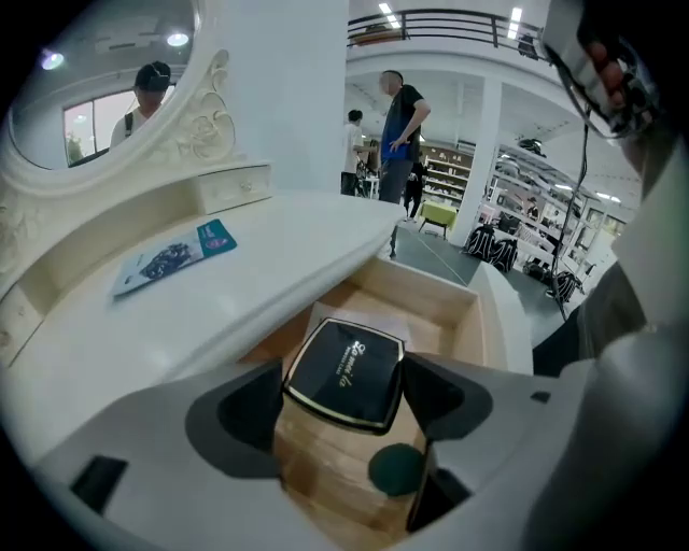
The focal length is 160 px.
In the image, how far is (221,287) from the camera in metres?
0.101

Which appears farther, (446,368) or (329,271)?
(329,271)

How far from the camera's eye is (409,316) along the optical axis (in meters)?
0.259

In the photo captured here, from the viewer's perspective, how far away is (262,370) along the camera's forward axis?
0.249 ft

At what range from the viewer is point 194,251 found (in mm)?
136

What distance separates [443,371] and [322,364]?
0.071 metres

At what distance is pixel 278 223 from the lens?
0.685 ft

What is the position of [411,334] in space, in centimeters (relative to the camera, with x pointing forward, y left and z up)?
(23.1, -10.4, -8.8)

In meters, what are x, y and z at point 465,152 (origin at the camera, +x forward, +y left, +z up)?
(3.387, -3.546, 3.628)

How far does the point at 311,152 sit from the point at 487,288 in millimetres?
721

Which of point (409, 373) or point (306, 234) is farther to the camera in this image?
point (306, 234)

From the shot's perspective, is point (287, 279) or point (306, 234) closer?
point (287, 279)

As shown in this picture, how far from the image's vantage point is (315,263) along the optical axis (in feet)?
0.430

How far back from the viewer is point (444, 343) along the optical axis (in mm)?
216

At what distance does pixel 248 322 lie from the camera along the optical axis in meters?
0.085

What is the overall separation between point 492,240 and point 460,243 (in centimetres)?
48.2

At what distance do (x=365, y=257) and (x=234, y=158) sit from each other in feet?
1.455
